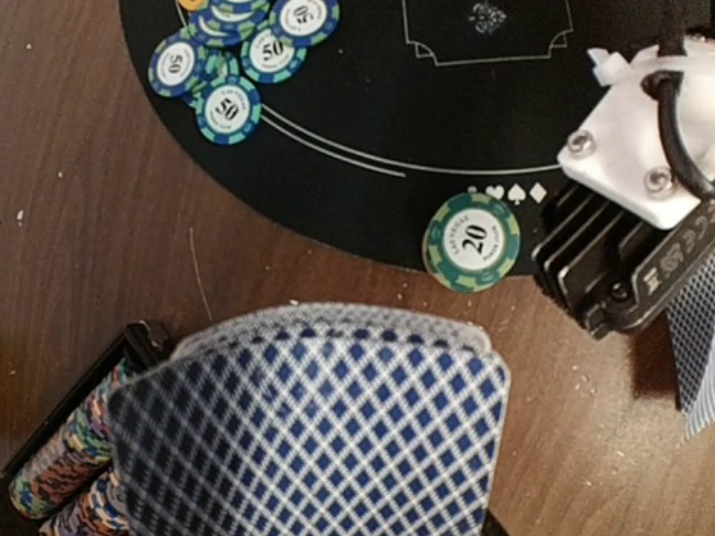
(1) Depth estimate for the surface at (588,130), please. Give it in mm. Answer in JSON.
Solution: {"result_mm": 114}
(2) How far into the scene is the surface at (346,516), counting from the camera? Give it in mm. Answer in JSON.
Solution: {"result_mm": 70}
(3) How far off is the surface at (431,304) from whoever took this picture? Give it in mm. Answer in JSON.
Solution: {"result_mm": 256}
